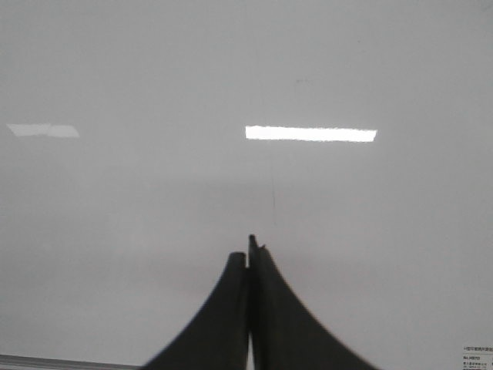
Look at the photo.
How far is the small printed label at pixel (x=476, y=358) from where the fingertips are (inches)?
around 11.5 in
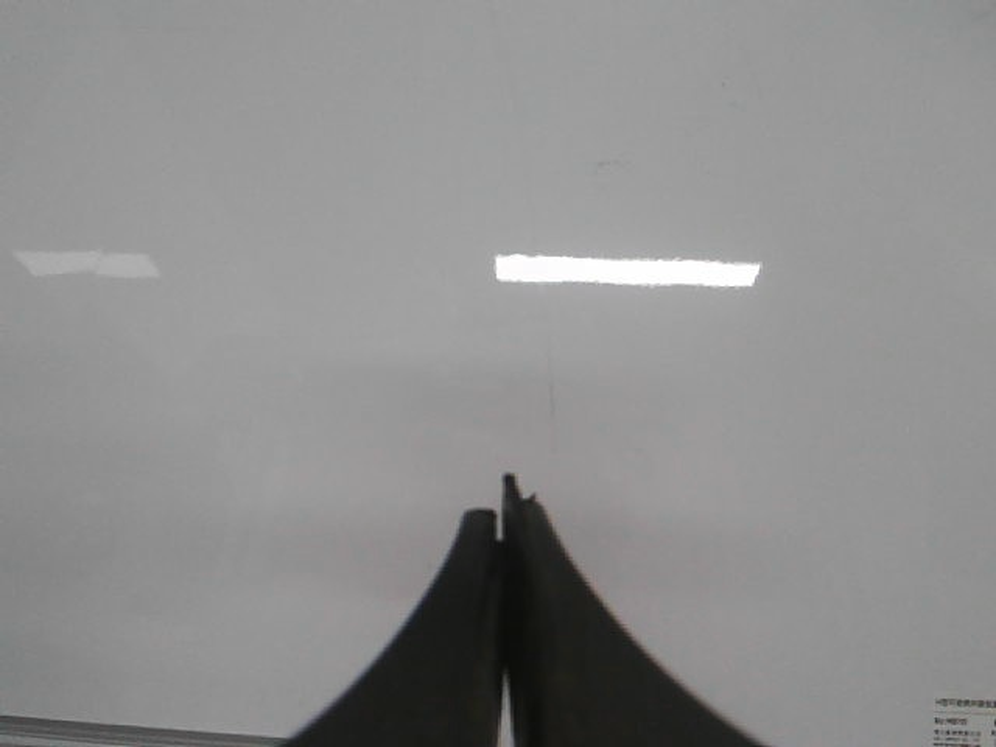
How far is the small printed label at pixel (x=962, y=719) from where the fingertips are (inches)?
around 11.5 in
